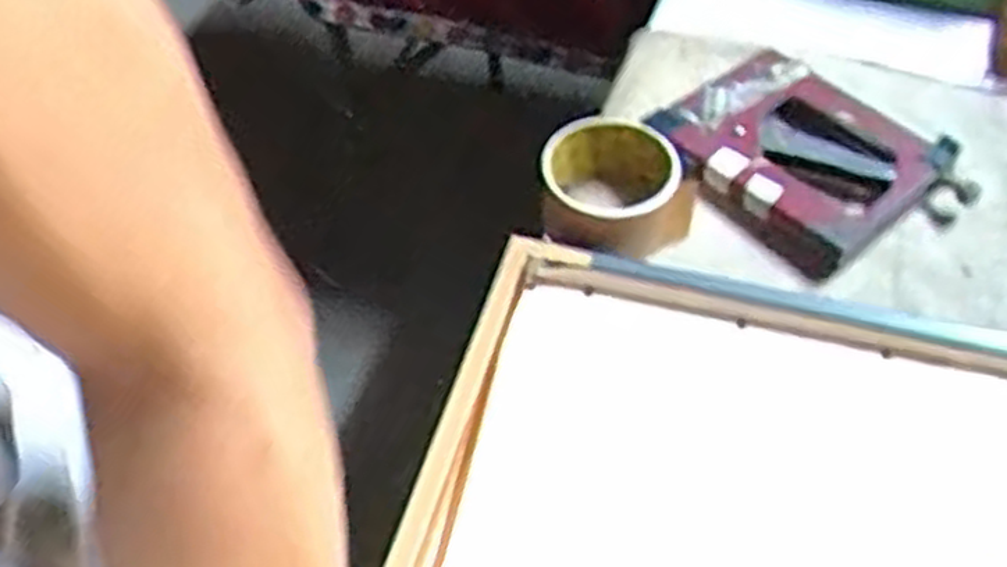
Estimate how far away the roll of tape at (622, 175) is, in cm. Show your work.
Edge pixels: (541, 186), (695, 186)
Actual size ≈ 9.6 cm
Size in the image = 695 − 541 = 154 px
Focal length ≈ 1000 px
Depth = focal length × actual size / size in the image = 1000 × 9.6 / 154 = 62.3 cm
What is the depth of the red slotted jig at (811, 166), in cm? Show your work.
Edge pixels: (643, 120), (978, 197)
Actual size ≈ 22.4 cm
Size in the image = √((978 − 643)² + (197 − 120)²) = 344 px
Depth = focal length × actual size / size in the image = 1000 × 22.4 / 344 = 65.1 cm
